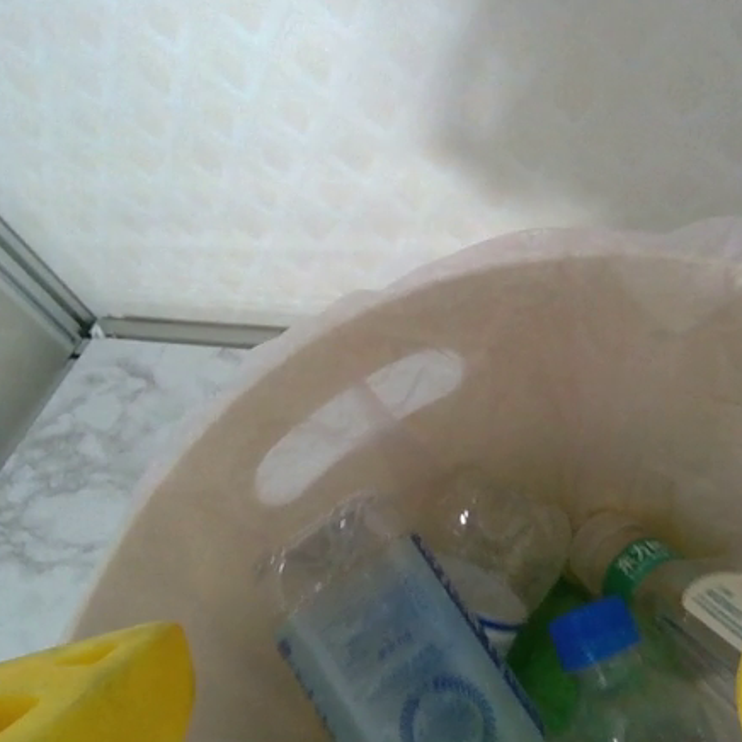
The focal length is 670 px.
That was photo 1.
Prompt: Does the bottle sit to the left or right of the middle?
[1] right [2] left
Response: [1] right

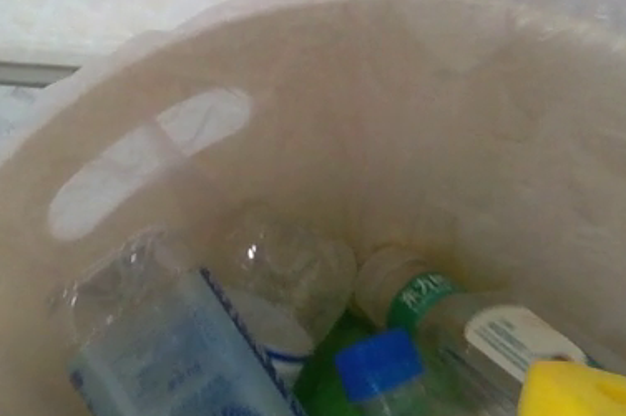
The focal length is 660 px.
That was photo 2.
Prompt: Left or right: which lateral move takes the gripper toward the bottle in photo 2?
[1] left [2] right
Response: [2] right

